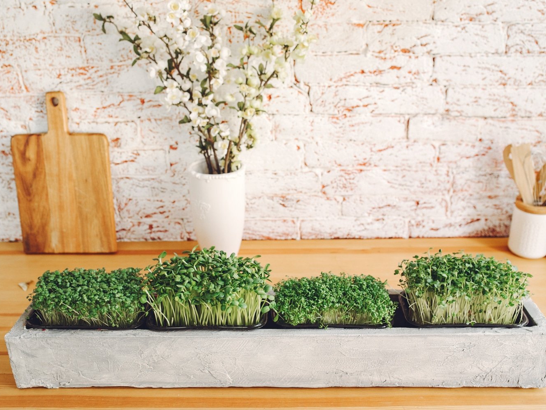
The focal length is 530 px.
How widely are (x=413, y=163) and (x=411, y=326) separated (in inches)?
26.6

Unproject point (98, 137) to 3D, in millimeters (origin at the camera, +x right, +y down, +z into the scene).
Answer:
(-522, -200, 1581)

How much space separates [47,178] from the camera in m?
1.61

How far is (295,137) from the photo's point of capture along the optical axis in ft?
5.29

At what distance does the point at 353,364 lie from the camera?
3.53 feet

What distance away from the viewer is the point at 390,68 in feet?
5.07

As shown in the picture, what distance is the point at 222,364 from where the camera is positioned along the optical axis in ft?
3.53

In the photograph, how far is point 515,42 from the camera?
152 cm

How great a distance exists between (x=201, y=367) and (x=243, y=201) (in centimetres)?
57

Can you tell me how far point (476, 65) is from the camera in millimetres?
1542

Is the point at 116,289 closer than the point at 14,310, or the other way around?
the point at 116,289

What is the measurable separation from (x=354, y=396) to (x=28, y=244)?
1135 millimetres

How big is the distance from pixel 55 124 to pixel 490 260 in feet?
4.10

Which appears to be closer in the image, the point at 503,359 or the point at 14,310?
the point at 503,359

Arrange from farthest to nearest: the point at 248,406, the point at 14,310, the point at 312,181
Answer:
the point at 312,181
the point at 14,310
the point at 248,406

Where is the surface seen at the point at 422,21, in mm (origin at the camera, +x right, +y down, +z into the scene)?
(423, -519, 1500)

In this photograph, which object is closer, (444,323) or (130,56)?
(444,323)

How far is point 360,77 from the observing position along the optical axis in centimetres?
155

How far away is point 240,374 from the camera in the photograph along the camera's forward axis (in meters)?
1.09

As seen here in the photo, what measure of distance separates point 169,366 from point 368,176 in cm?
88

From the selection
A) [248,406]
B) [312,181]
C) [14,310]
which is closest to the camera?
[248,406]

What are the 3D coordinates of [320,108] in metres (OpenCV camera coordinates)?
(0.14, -0.29, 1.58)

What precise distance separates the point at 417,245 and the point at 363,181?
0.27 meters
